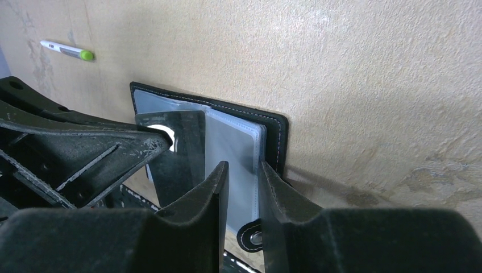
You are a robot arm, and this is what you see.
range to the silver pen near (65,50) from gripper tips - 25.9 cm
